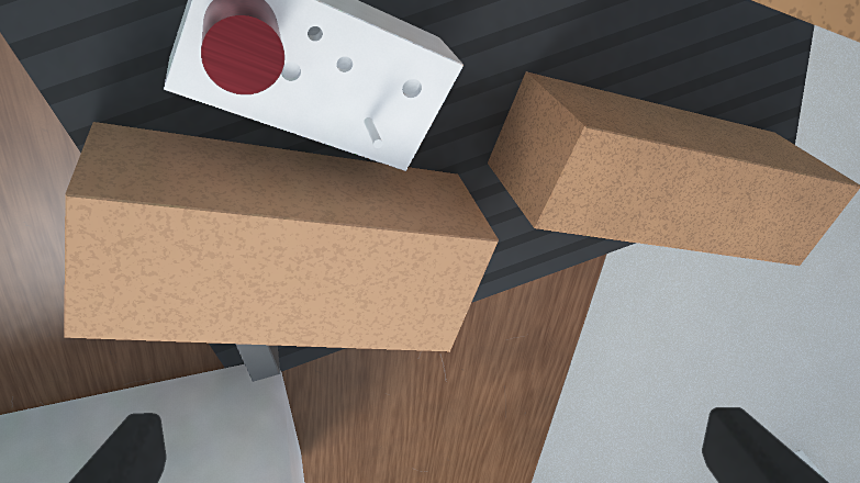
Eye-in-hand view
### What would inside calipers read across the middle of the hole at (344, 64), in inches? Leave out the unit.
0.3

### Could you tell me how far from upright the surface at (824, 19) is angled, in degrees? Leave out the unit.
0

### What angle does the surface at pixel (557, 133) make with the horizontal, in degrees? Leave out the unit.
90

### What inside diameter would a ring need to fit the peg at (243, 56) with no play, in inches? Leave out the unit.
1.3

